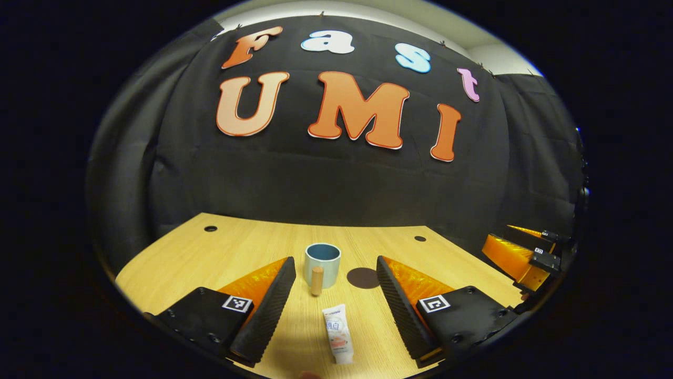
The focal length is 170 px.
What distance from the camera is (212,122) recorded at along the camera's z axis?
52.6cm

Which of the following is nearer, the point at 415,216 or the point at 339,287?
the point at 339,287

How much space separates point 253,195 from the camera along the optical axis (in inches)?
24.19

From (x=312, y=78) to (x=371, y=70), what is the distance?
267mm

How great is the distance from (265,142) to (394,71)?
2.268 ft

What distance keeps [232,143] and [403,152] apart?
2.300 ft

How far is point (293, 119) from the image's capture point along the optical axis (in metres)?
0.572

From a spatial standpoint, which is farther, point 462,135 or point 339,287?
point 462,135

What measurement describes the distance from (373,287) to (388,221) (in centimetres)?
41.2

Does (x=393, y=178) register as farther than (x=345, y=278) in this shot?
Yes

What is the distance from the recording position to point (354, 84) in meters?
0.551

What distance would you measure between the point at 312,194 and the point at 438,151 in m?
0.580

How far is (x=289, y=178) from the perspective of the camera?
0.618m

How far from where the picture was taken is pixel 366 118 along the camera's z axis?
58.4cm

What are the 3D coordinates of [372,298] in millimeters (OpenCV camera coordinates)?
(77, 244, 278)

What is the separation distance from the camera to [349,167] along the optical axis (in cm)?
63.3

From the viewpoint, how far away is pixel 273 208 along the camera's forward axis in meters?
0.633

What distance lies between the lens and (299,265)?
0.386m

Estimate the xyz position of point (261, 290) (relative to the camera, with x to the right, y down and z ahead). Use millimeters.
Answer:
(-47, 70, 83)

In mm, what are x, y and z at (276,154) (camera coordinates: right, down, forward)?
(-223, -168, 596)

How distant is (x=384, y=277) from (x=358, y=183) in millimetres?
547
